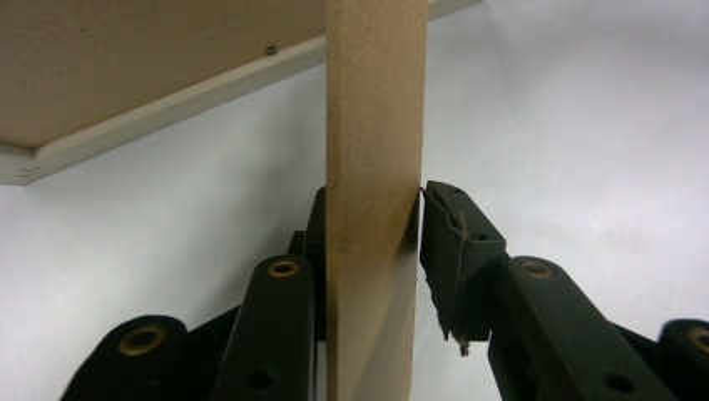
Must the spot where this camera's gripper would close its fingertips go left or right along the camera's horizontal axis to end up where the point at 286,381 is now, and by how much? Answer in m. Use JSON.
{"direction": "left", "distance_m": 0.019}

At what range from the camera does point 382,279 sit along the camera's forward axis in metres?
0.079

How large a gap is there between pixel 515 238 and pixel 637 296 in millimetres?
51

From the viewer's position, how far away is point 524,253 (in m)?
0.150

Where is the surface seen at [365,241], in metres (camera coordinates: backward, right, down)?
(-0.071, 0.002, 0.008)

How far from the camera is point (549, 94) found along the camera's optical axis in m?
0.177

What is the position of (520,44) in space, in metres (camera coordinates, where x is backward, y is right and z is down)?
(-0.189, 0.087, -0.082)

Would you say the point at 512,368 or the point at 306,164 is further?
the point at 306,164

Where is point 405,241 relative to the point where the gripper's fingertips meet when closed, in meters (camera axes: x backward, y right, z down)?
(0.023, 0.003, 0.003)

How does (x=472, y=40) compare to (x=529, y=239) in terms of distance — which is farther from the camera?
(x=472, y=40)

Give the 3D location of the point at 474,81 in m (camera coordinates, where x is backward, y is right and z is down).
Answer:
(-0.181, 0.060, -0.060)

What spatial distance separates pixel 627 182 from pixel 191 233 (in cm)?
19.3

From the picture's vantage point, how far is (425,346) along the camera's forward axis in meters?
0.139

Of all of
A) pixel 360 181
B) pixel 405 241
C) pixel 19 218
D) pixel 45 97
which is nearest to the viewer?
pixel 360 181

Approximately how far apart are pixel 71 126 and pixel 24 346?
0.090 metres

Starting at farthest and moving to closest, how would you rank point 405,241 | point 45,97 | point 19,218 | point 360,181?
1. point 19,218
2. point 45,97
3. point 405,241
4. point 360,181

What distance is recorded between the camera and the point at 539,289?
0.213 ft

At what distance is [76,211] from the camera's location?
0.162 metres

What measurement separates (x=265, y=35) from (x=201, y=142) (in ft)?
0.194

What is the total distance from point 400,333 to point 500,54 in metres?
0.158

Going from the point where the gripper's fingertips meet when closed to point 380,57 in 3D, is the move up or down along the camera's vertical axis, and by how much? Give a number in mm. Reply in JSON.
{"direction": "up", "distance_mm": 35}

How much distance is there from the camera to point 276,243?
0.154 metres

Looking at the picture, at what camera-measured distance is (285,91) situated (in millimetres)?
181

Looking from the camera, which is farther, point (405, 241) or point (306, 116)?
point (306, 116)

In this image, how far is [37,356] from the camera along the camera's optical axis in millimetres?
141

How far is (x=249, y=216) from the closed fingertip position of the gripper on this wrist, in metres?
0.072

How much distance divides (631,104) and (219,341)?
205 millimetres
